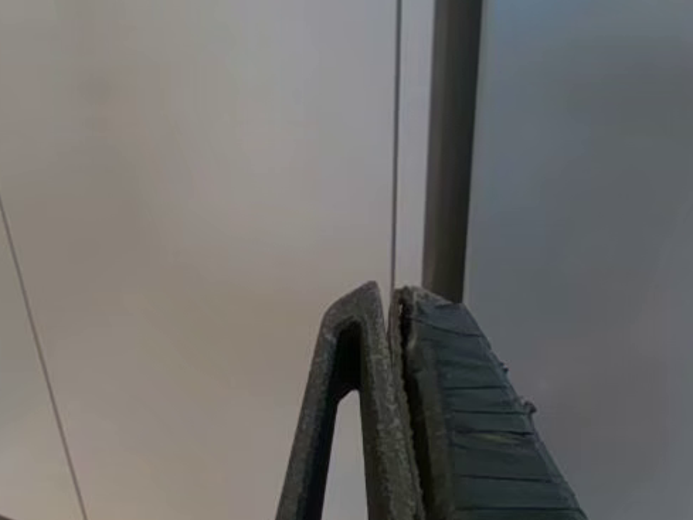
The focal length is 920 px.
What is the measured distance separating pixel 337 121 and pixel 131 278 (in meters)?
0.226

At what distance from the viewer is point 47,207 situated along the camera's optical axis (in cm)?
66.9

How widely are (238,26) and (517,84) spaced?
7.66 inches

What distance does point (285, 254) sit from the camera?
1.944 ft

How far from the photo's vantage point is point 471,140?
0.427m

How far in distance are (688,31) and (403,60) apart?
0.171 metres

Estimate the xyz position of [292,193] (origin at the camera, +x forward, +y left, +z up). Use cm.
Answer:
(56.5, 3.2, 3.9)

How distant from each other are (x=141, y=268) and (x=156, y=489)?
0.243 metres

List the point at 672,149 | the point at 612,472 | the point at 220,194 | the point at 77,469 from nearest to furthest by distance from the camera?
1. the point at 672,149
2. the point at 612,472
3. the point at 220,194
4. the point at 77,469

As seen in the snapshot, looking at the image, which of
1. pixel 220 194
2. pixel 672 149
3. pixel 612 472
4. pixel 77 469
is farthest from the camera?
pixel 77 469

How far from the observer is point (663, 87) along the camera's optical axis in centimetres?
37.2

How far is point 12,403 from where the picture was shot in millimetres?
823

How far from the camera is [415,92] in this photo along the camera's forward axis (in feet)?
1.645

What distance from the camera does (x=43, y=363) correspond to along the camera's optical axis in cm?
77.1

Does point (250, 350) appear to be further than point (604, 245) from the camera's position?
Yes

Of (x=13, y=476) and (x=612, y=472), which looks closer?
(x=612, y=472)

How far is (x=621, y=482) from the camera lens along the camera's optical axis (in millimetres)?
474

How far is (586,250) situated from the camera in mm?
419

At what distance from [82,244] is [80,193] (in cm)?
4.5

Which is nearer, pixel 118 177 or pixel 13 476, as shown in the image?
pixel 118 177

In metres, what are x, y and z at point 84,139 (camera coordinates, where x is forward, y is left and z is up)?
(0.619, 0.175, 0.080)

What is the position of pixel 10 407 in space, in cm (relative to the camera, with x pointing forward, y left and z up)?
(82.6, 30.9, -13.6)

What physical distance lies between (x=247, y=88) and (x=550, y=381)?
242mm
